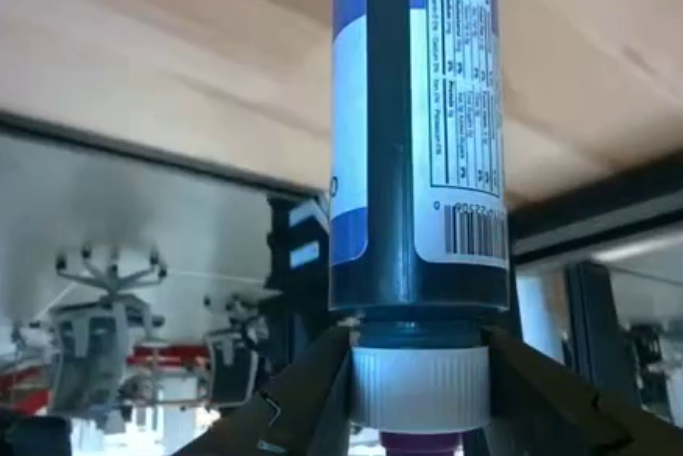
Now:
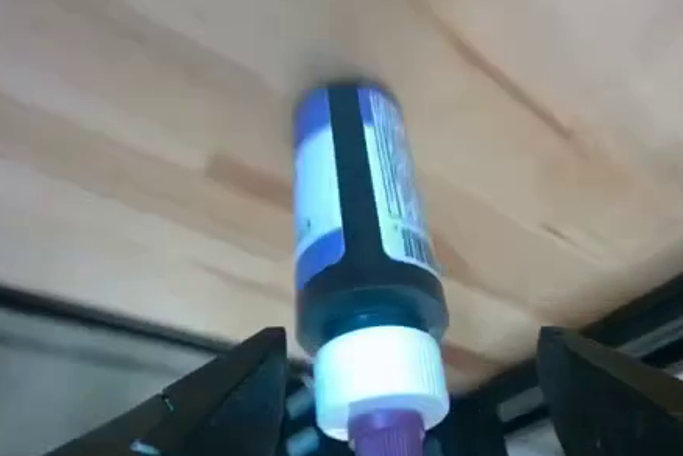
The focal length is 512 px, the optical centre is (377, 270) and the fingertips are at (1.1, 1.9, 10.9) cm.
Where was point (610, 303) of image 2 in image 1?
[670, 145]
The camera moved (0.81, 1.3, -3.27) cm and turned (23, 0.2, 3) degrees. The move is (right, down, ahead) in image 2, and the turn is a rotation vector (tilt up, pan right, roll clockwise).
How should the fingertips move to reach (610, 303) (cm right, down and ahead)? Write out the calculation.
Match in image 1: (670, 145)
Lens distortion: small
With the camera's turn undone = (670, 145) rotated by (-23, -0.2, -3) degrees = (660, 339)
Disparity in x = 660 - 610 = 50 px
Pixels from centre = 660 - 377 = 283 px
Depth = (focal length * move right - pixels from centre * move ahead) / disparity = (512 * 0.81 - 283 * (-3.27)) / 50 = (414.72 - (-925.41)) / 50 = 1340.13 / 50 = 26.8 cm
Right of the camera = (x - centre x) * depth / focal length = (610 - 377) * 26.8 / 512 = 12.2 cm
Down from the camera = (y - centre y) * depth / focal length = (303 - 270) * 26.8 / 512 = 1.7 cm
Offset = (right, down, depth) - fingertips = (12.2, 1.7, 26.8) - (1.1, 1.9, 10.9) = (11.1, -0.2, 15.9) cm
Between the fingers? no
